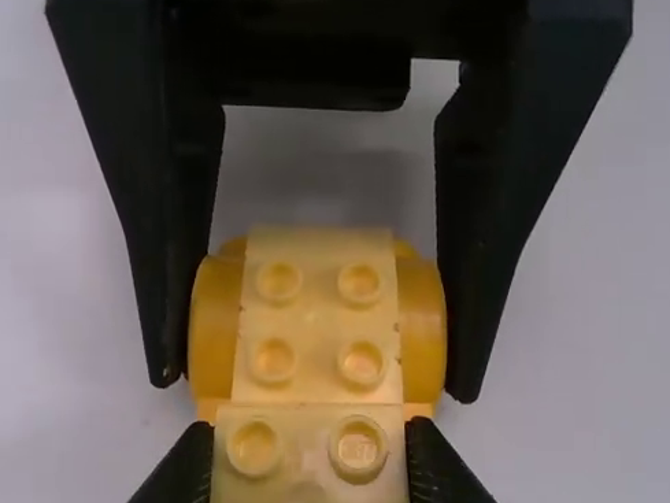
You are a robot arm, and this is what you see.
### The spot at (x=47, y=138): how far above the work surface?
0.0 centimeters

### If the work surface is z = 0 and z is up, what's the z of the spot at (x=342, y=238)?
3.8 centimeters

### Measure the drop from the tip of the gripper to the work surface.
3.8 centimeters

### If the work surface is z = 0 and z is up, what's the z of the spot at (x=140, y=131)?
6.5 centimeters

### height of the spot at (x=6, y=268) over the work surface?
0.0 centimeters

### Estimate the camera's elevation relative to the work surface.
13.8 centimeters

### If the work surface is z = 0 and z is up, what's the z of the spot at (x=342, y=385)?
4.0 centimeters

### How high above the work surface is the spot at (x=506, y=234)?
5.2 centimeters

